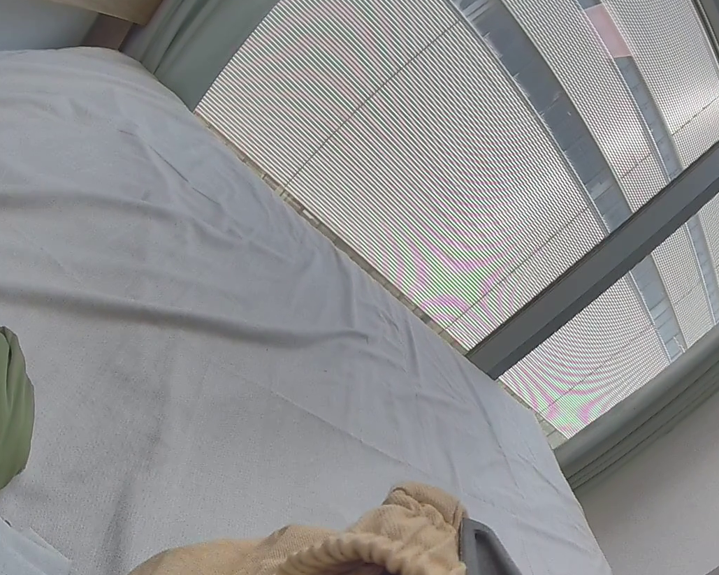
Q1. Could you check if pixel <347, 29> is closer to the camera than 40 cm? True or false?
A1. false

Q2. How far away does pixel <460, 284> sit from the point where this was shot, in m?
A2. 1.324 m or so.

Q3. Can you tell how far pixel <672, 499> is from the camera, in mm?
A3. About 1157 mm from the camera.

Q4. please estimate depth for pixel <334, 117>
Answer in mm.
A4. It's 1067 mm away.

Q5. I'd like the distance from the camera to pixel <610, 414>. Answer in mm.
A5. Maybe 1437 mm.

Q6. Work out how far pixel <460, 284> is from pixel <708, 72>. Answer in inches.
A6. It's about 54.3 in.

